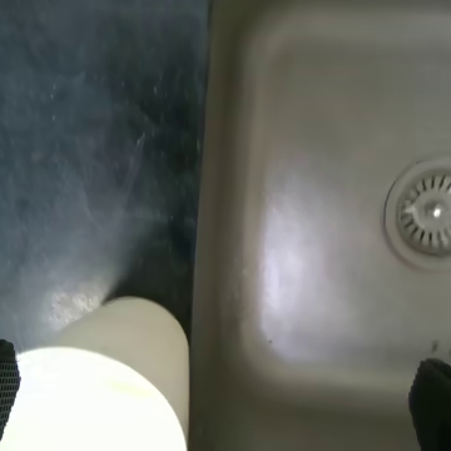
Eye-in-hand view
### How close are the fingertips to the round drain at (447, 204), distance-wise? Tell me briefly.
About 15.3 inches.

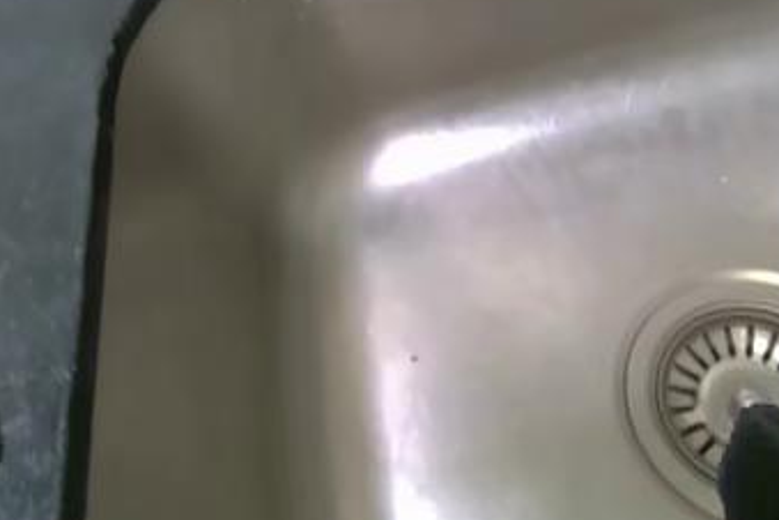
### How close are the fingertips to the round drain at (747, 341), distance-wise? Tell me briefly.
About 13.1 inches.

